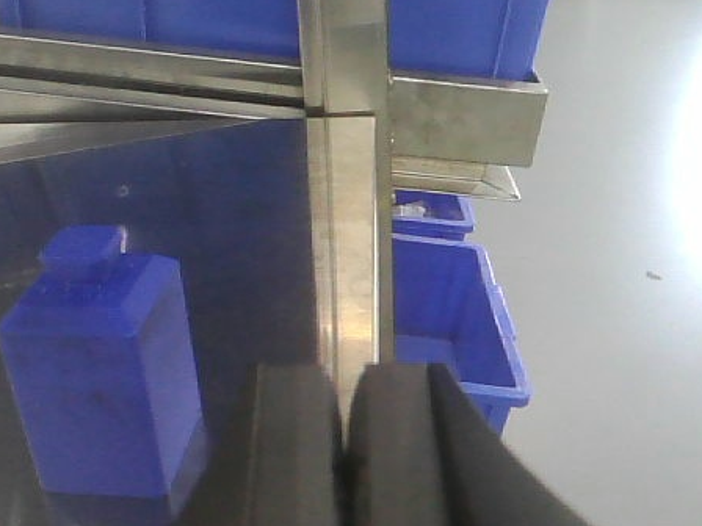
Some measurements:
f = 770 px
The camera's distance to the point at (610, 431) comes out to 139.2 centimetres.
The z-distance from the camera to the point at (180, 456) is 27.9 centimetres.
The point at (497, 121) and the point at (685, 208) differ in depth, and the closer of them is the point at (497, 121).
